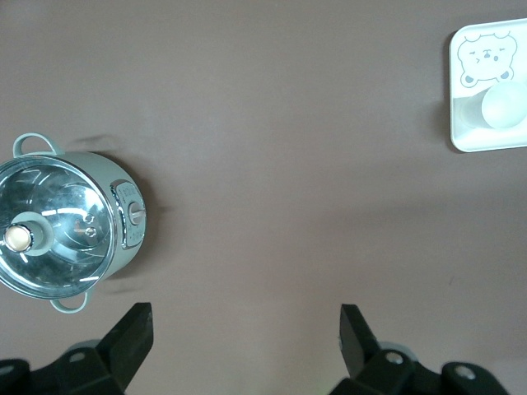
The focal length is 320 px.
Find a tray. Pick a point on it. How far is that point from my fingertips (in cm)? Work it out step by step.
Where the fingertips would meet: pixel (246, 321), depth ≈ 16.4 cm
Tray: pixel (462, 123), depth ≈ 58.8 cm
Forward = object depth - fingertip depth = 58.8 - 16.4 = 42.4 cm
Right of the fingertips ≈ 37.5 cm
Down from the fingertips ≈ -20.6 cm
Straight-line distance = √(forward² + right² + down²) = √(42.4² + 37.5² + (-20.6)²) = 60.2 cm
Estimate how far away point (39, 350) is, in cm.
70.3
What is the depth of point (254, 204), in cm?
63.3
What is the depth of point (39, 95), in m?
0.62
